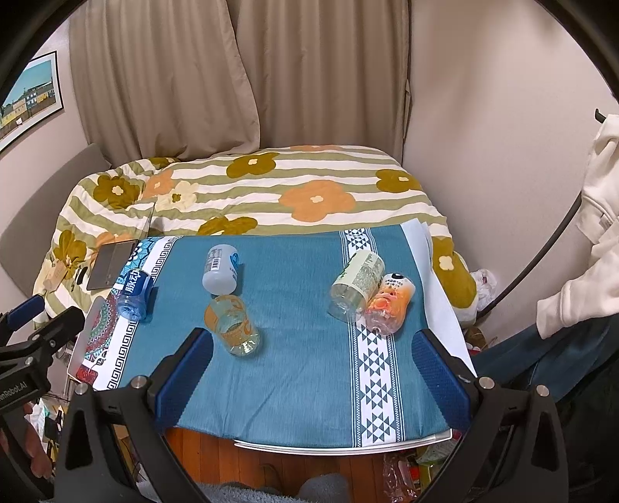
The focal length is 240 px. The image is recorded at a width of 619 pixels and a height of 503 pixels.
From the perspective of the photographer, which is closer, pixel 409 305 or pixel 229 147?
pixel 409 305

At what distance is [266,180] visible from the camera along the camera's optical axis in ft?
3.373

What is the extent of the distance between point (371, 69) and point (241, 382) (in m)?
1.588

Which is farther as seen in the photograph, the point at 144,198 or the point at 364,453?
the point at 144,198

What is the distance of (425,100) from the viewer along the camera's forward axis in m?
0.937

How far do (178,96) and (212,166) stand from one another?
1.899 feet

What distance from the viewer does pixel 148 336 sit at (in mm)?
351

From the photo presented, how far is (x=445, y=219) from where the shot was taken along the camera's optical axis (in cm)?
75.2

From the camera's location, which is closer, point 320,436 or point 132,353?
point 320,436

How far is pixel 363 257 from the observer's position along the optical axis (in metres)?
0.378

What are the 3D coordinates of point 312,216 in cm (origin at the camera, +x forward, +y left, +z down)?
(85.8, -0.6, -17.2)

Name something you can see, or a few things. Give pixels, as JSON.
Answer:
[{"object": "white garment", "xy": [596, 231]}]

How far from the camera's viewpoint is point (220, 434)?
24.8 centimetres

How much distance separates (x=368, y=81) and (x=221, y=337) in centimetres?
152.4

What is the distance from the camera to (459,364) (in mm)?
76

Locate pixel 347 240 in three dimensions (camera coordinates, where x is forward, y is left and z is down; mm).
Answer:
(495, -78, -48)

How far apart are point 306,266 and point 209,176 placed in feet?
3.099

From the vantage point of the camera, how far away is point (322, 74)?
41.88 inches
